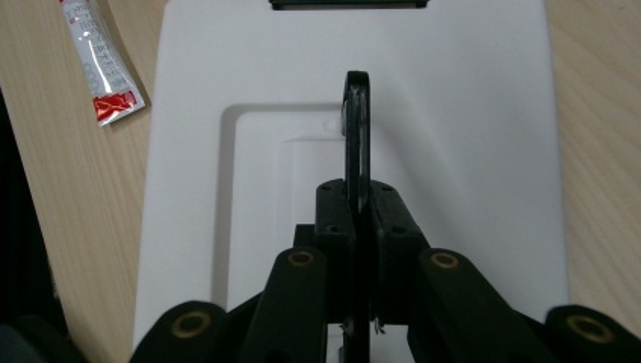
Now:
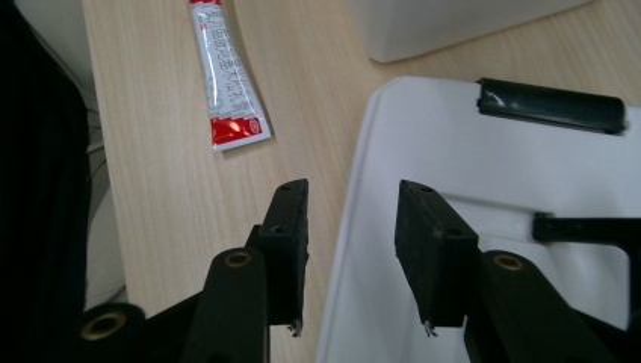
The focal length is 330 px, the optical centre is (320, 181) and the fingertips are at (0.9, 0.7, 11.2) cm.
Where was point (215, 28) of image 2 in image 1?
[82, 20]
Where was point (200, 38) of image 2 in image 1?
[72, 32]
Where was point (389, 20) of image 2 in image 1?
out of view
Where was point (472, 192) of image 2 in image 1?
[282, 99]
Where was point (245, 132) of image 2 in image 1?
[123, 105]
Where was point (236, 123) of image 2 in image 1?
[114, 98]
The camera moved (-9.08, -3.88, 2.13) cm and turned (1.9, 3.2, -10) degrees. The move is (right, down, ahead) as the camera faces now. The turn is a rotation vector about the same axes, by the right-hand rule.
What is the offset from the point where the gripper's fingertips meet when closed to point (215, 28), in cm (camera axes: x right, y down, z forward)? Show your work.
In image 1: (82, 20)
Lens distortion: small
With the camera's turn undone = (82, 20) rotated by (-1.9, -3.2, 10) degrees = (90, -14)
Disparity in x = 90 - 215 = -125 px
Pixels from centre = 90 - 320 = -230 px
Depth = (focal length * move right - pixels from centre * move ahead) / disparity = (330 * (-9.08) - (-230) * 2.13) / (-125) = (-2996.4 - (-489.9)) / (-125) = -2506.5 / (-125) = 20.1 cm
Right of the camera = (x - centre x) * depth / focal length = (215 - 320) * 20.1 / 330 = -6.4 cm
Down from the camera = (y - centre y) * depth / focal length = (28 - 181) * 20.1 / 330 = -9.3 cm
Offset = (right, down, depth) - fingertips = (-6.4, -9.3, 20.1) - (0.9, 0.7, 11.2) = (-7.3, -10.0, 8.9) cm
Between the fingers? no
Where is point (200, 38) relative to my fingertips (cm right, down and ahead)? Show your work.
In image 1: (72, 32)
Lens distortion: small
With the camera's turn undone = (72, 32) rotated by (-1.9, -3.2, 10) degrees = (77, -4)
Disparity in x = 77 - 200 = -123 px
Pixels from centre = 77 - 320 = -243 px
Depth = (focal length * move right - pixels from centre * move ahead) / disparity = (330 * (-9.08) - (-243) * 2.13) / (-123) = (-2996.4 - (-517.59)) / (-123) = -2478.81 / (-123) = 20.2 cm
Right of the camera = (x - centre x) * depth / focal length = (200 - 320) * 20.2 / 330 = -7.3 cm
Down from the camera = (y - centre y) * depth / focal length = (38 - 181) * 20.2 / 330 = -8.8 cm
Offset = (right, down, depth) - fingertips = (-7.3, -8.8, 20.2) - (0.9, 0.7, 11.2) = (-8.2, -9.5, 9.0) cm
Between the fingers? no
